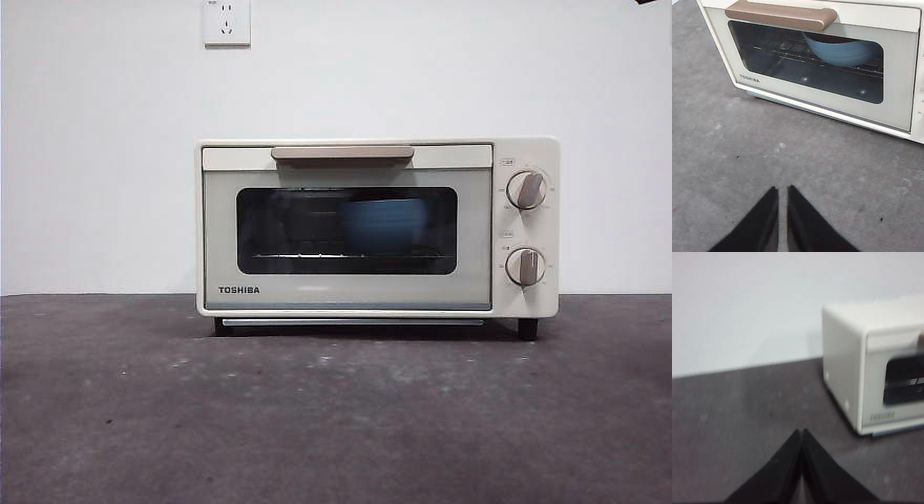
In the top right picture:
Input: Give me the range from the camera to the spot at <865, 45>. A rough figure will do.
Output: 33 centimetres
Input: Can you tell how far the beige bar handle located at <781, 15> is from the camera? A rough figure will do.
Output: 32 centimetres
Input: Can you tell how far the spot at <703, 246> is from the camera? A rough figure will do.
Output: 37 centimetres
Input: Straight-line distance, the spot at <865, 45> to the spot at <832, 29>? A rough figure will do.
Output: 4 centimetres
